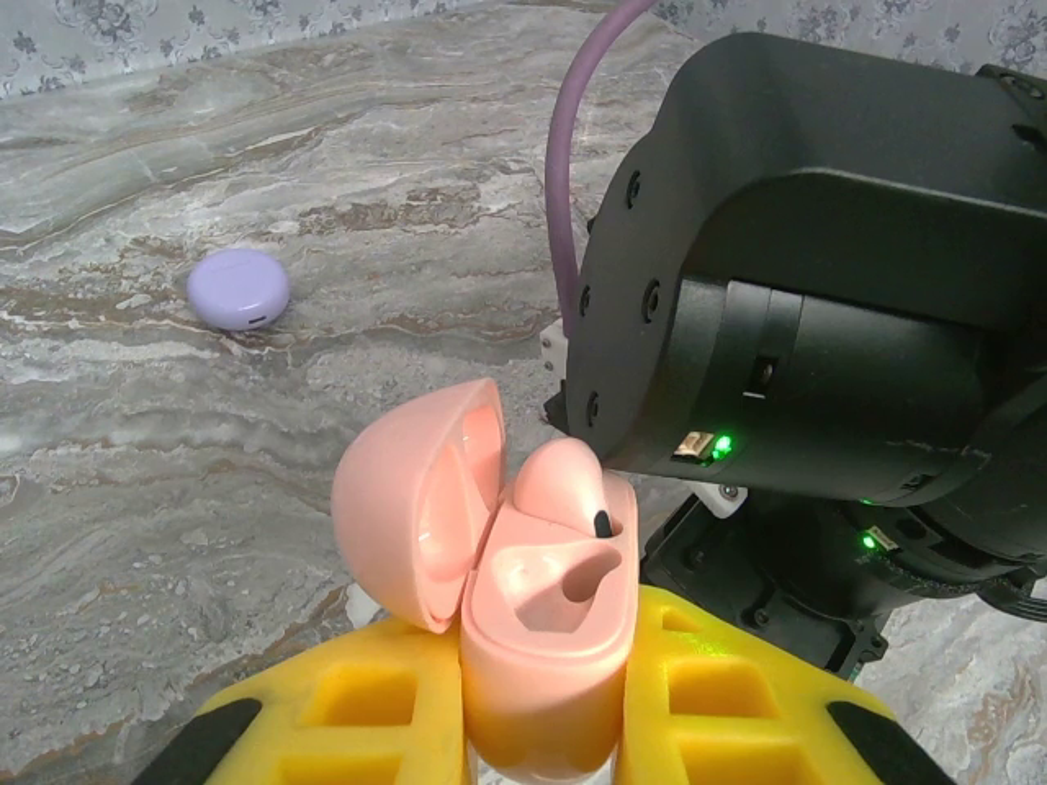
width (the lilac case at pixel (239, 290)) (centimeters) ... 4.9
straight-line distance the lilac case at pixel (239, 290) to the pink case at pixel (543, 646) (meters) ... 0.305
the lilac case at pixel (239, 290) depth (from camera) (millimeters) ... 321
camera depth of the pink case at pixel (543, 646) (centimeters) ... 6.7
